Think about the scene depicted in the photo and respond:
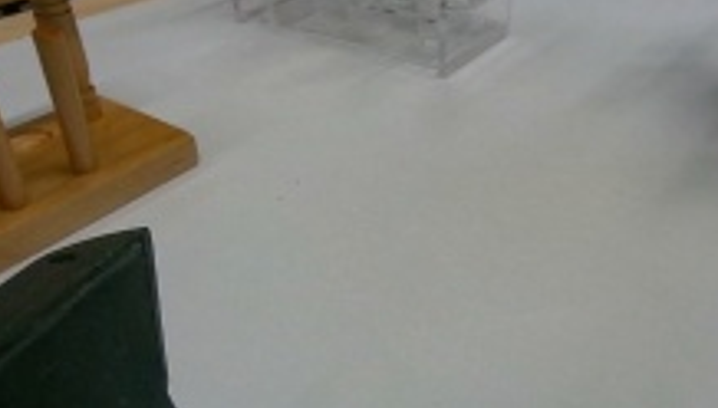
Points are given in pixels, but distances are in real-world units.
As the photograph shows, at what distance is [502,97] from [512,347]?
0.182 meters

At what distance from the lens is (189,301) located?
0.251 m

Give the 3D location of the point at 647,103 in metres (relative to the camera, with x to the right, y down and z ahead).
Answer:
(0.152, -0.053, 0.363)

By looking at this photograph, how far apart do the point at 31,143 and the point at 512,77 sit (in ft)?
0.780

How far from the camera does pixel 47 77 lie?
270 millimetres

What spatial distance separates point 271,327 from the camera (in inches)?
9.36

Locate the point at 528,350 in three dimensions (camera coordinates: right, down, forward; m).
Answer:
(0.054, 0.047, 0.223)

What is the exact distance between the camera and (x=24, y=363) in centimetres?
6.9

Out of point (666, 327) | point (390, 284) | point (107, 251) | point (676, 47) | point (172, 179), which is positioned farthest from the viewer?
point (676, 47)

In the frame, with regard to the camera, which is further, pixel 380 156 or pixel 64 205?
pixel 380 156

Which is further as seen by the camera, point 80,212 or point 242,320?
point 80,212

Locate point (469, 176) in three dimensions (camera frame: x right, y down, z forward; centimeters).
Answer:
(4.9, -1.2, 31.1)

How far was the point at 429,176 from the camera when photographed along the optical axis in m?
0.312

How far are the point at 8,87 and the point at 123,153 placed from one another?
132mm

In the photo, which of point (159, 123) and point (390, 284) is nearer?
point (390, 284)

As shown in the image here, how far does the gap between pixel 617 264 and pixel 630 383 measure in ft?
0.190

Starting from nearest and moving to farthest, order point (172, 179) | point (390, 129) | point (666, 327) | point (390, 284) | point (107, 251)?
point (107, 251) → point (666, 327) → point (390, 284) → point (172, 179) → point (390, 129)

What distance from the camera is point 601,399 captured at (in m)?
0.204

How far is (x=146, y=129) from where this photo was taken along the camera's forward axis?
32.1 cm

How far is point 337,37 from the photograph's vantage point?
43.5 centimetres

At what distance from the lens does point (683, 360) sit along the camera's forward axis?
0.705 ft

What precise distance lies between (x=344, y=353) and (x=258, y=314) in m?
0.035

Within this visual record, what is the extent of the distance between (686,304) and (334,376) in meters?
0.123
